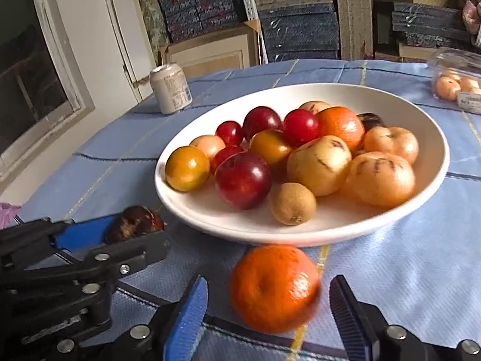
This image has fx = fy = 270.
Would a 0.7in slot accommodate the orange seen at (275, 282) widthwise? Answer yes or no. no
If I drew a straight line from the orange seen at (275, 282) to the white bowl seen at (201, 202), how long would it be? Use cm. 11.6cm
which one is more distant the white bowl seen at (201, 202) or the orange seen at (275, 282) the white bowl
